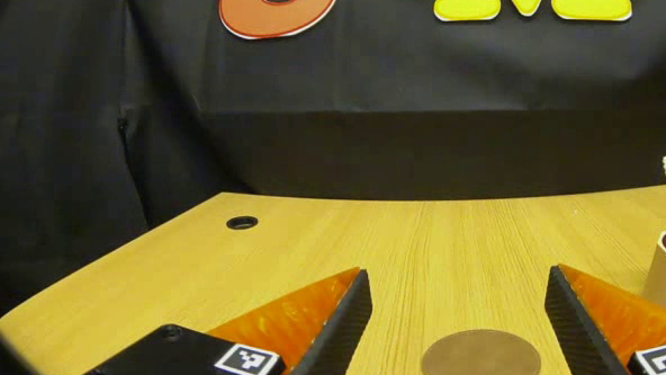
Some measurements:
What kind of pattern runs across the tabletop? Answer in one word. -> Woodgrain
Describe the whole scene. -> A gripper with two orange and black fingers is held open over a light wooden table. A flat, round brown piece lies near the front, and there is a dark round hole toward the back left. Behind the table hangs a black covering with parts of bright orange and yellow shapes on it.
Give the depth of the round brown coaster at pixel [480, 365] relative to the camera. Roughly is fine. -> 23 cm
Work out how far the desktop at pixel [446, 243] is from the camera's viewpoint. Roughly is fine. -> 45 cm
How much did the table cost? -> The photo doesn't show what the table cost, so I can't tell.
